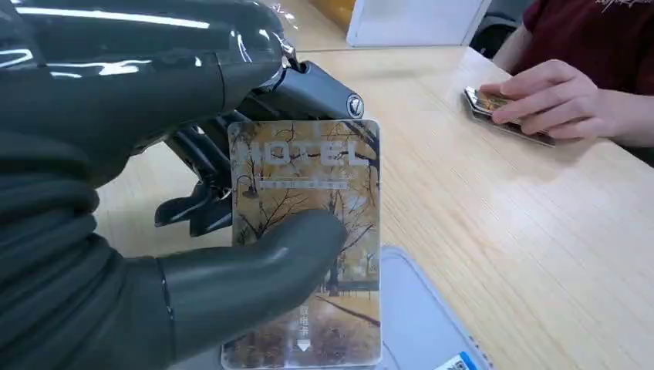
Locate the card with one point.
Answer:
[308,198]

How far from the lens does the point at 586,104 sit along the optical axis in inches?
13.48
